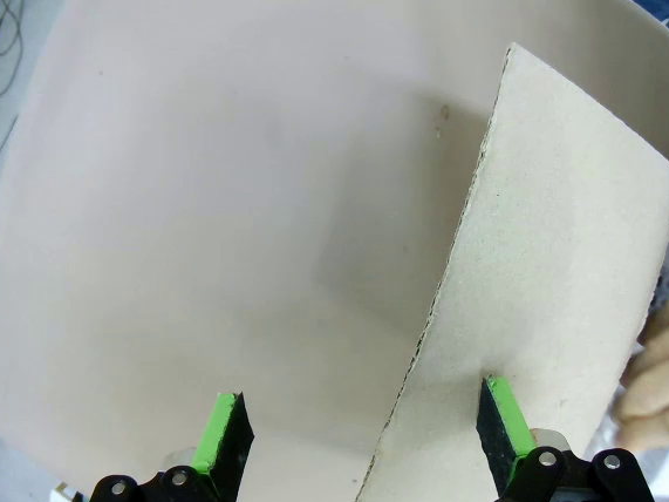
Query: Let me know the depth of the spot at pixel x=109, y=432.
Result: 30.3 cm
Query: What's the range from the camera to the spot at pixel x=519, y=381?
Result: 14.7 cm
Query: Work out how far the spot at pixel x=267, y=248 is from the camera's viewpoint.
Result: 27.6 cm
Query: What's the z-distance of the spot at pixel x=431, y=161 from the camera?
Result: 26.3 cm
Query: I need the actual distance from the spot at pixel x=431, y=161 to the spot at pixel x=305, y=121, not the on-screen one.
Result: 8.4 cm
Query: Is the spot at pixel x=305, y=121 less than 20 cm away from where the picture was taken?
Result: no
